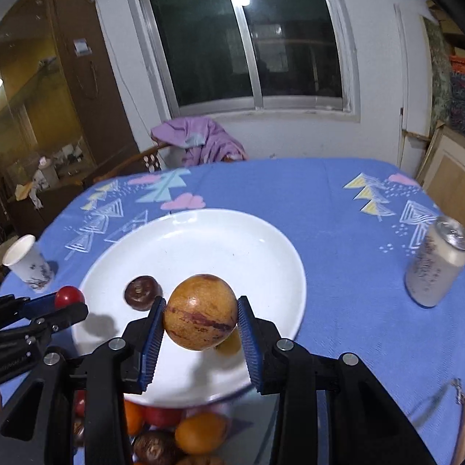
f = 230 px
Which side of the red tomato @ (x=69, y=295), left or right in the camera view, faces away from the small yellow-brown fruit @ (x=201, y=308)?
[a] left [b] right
[a] left
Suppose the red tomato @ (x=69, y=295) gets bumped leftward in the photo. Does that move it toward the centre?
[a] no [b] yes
[a] no
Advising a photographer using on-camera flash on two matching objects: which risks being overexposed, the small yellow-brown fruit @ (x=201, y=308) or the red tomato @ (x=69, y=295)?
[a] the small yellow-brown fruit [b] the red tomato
[a] the small yellow-brown fruit
